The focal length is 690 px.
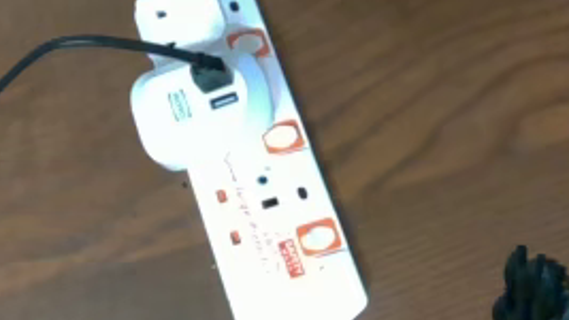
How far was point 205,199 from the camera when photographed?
362mm

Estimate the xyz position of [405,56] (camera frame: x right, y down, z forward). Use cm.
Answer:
(6.6, -5.8, 40.6)

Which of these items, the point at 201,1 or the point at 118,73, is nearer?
the point at 201,1

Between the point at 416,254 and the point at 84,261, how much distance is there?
0.582ft

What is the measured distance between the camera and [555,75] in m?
0.404

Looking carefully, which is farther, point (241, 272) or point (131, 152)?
point (131, 152)

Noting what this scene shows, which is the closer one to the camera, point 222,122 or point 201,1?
point 222,122

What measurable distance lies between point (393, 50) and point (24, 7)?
223mm

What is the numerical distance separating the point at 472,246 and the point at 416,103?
7.9 centimetres

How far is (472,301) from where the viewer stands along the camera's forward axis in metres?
0.382

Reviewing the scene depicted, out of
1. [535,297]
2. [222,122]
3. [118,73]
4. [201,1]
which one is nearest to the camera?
[535,297]

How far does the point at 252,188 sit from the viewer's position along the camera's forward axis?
363 millimetres

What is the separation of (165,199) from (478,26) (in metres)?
0.199

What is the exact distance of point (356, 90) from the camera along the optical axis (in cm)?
40.2

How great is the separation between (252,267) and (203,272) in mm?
39

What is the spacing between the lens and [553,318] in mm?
96

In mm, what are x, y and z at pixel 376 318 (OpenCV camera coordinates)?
(44, 80, 380)

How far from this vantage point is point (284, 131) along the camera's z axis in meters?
0.372

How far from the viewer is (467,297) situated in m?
0.383

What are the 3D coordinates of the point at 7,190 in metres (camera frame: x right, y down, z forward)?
(-0.162, 0.019, 0.387)

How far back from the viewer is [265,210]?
0.361m

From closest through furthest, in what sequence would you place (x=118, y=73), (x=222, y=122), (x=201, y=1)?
(x=222, y=122)
(x=201, y=1)
(x=118, y=73)

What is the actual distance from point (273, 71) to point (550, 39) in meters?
0.151
